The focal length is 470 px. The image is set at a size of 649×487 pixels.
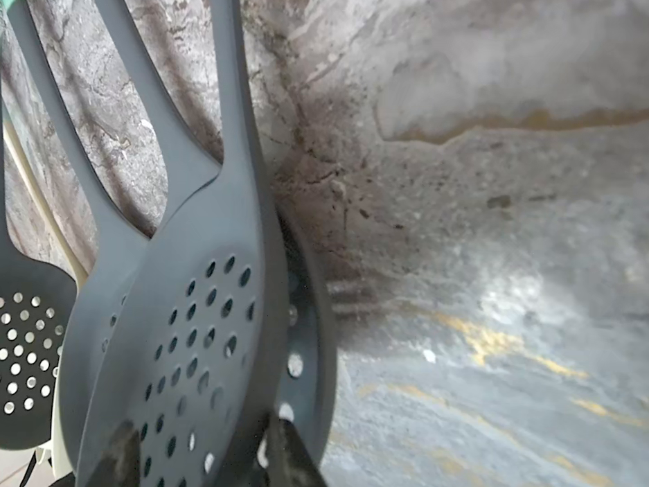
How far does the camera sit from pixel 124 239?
0.689 ft

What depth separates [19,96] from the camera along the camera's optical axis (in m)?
0.27

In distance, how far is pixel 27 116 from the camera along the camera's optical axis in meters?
0.27

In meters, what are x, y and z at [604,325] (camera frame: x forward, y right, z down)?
(0.104, 0.049, 0.013)

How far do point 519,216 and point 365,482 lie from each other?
0.11 metres

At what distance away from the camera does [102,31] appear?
0.568ft

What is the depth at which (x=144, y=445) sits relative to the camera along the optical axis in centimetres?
13.0

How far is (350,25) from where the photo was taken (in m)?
0.11

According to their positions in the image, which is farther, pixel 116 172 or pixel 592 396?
pixel 116 172

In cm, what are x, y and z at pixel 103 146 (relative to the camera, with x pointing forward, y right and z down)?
(21.3, -11.1, -4.5)

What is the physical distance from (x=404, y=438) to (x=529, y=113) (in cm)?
9.6

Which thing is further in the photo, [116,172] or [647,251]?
[116,172]

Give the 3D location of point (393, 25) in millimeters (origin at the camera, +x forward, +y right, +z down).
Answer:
(101, 14, -44)

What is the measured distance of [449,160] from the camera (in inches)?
4.22

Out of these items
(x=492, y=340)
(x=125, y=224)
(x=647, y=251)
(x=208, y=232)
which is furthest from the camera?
(x=125, y=224)

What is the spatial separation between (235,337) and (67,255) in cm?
20.6

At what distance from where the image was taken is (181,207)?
0.495 feet

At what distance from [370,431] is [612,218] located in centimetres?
9.6

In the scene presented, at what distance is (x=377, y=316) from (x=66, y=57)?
0.613 ft

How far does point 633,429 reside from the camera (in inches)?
4.31

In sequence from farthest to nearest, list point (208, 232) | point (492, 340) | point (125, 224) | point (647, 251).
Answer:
point (125, 224) > point (208, 232) > point (492, 340) > point (647, 251)
